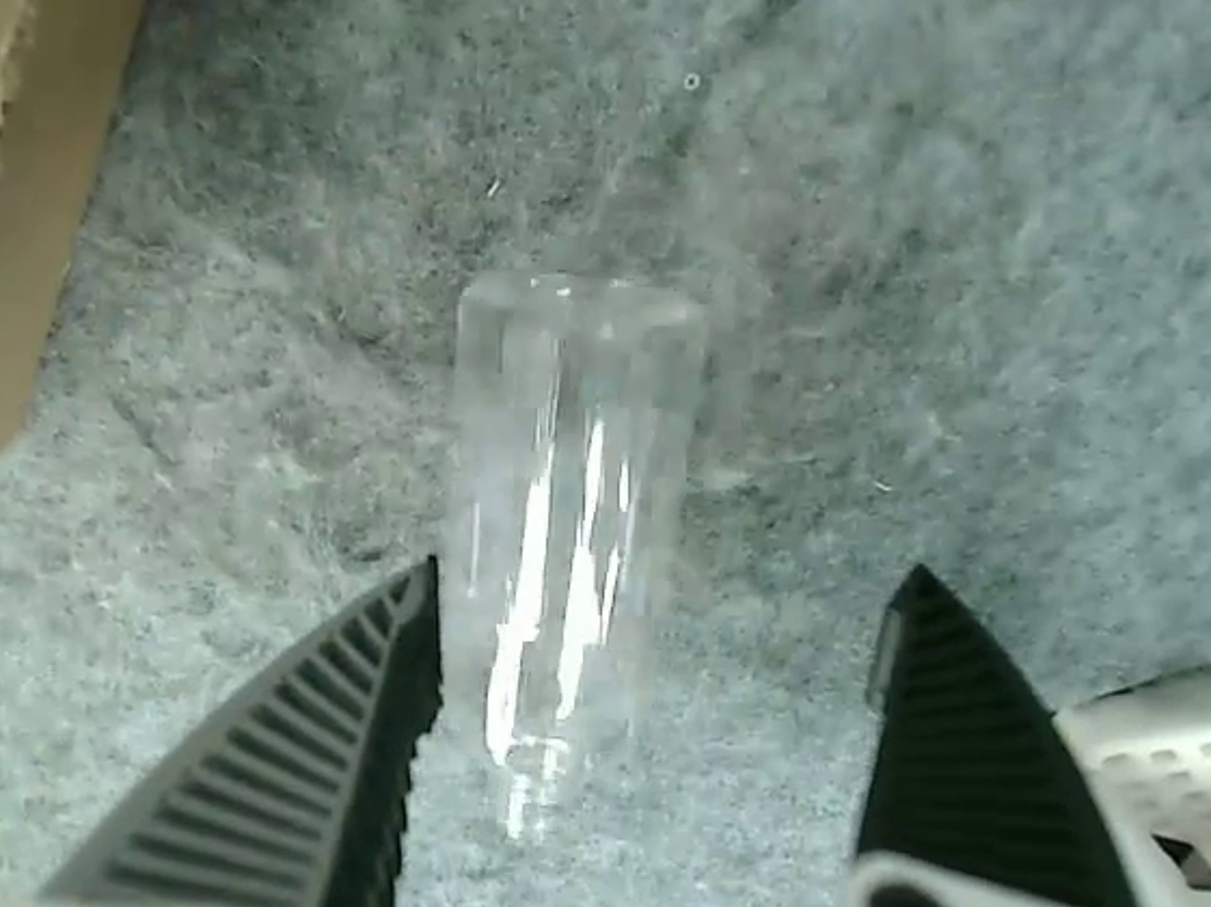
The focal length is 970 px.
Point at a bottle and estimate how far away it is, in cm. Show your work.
Location: (579, 370)
Opposite edges: (443, 551), (665, 565)
Size in the image = √((665 − 443)² + (565 − 551)²) = 222 px
Physical size ≈ 5.0 cm
Distance = focal length × physical size / size in the image = 970 × 5.0 / 222 = 21.8 cm
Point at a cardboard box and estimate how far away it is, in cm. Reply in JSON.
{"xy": [9, 126], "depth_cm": 13.5}
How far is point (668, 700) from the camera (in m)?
0.232
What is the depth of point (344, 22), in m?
0.176
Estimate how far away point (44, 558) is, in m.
0.222
